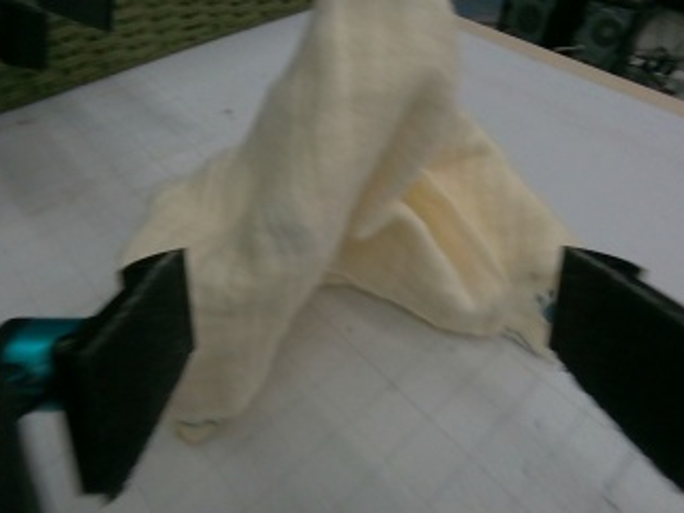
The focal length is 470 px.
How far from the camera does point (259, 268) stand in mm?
139

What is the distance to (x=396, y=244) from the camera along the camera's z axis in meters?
0.19

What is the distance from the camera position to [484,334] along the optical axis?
20.6 cm

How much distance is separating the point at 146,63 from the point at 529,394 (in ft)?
1.17

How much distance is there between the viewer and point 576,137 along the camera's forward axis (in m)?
0.32

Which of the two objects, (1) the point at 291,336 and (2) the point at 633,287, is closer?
(2) the point at 633,287

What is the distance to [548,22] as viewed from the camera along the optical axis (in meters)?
1.43

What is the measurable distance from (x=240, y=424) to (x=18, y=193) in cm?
19.3

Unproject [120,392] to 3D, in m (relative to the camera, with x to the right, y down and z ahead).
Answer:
(-0.033, 0.020, 0.067)

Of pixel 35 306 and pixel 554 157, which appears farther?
pixel 554 157

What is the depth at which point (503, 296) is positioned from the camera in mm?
199

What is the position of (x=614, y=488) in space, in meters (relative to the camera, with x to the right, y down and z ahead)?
(0.096, 0.082, 0.166)

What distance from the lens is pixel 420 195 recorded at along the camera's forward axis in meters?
0.20

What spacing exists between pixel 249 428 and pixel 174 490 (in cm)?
3.2

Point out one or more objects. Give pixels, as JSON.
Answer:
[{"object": "cloth", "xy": [383, 182]}]

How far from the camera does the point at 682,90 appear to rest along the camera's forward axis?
1589 mm

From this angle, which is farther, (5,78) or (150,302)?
(5,78)

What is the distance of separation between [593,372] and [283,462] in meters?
0.12
